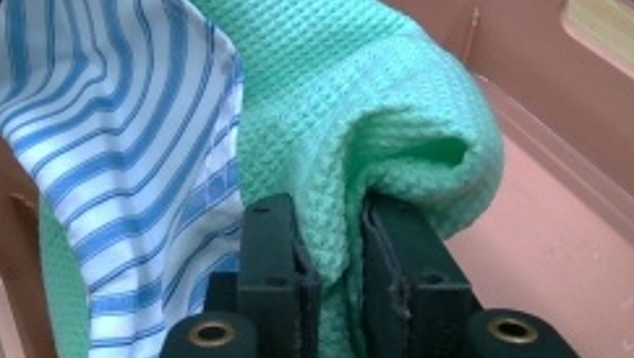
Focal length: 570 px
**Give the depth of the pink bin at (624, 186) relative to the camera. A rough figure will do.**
264 mm.

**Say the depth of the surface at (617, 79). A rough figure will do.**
252 mm.

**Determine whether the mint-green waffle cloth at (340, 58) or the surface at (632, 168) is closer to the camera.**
The mint-green waffle cloth at (340, 58).

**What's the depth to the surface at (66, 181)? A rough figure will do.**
115 mm.

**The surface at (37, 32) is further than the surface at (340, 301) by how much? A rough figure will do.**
48 mm.

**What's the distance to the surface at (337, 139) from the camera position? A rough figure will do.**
92 mm.

